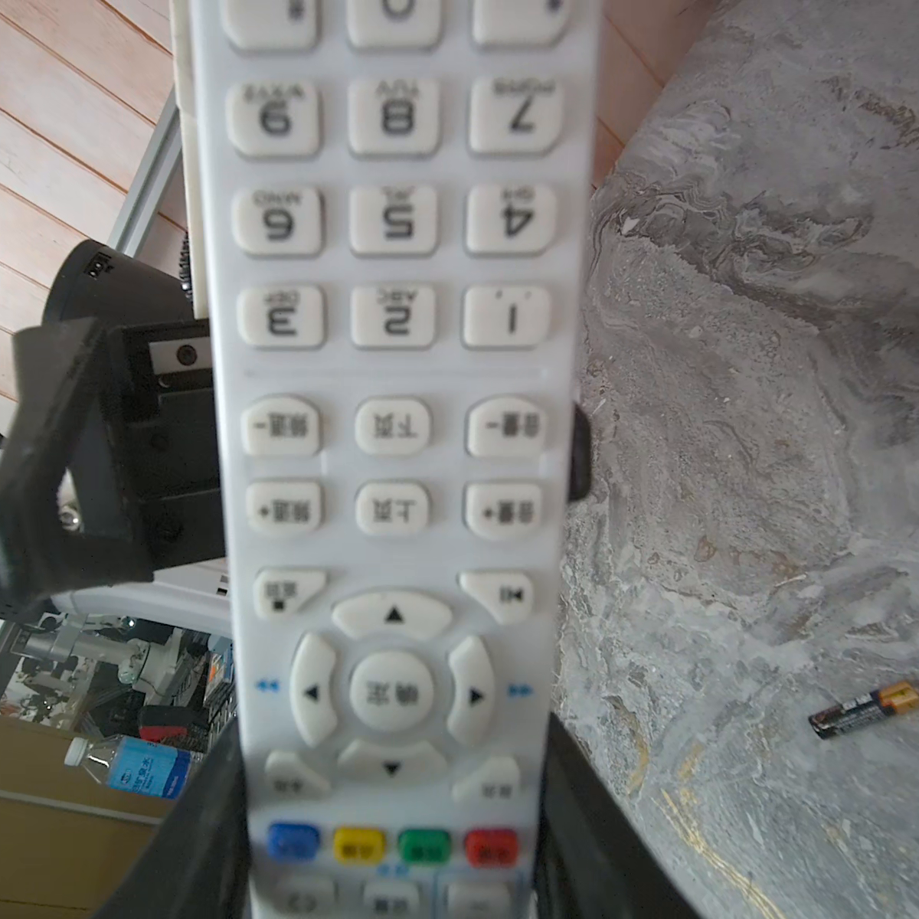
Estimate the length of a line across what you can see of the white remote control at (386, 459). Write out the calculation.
Physical size ≈ 4.8 cm
Edge pixels: (221, 459), (570, 459)
Apparent size = 570 - 221 = 349 px
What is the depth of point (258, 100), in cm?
6.0
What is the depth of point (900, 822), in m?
0.212
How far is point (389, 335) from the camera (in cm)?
6.6
